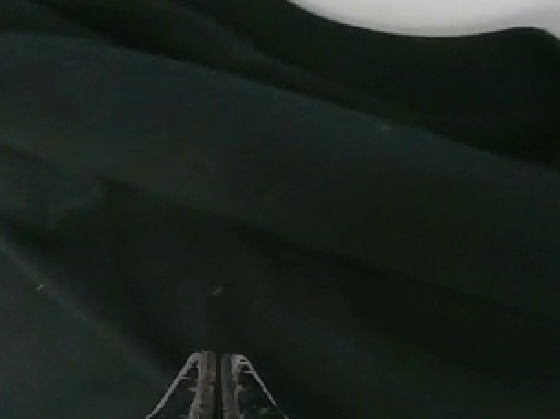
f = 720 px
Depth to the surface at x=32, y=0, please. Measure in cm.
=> 22.2
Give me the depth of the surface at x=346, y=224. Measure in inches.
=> 6.7
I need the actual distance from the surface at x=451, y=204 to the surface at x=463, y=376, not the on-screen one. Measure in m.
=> 0.043
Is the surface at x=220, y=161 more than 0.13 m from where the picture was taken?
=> yes
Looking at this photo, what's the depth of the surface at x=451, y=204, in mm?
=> 163
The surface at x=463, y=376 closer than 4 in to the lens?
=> no
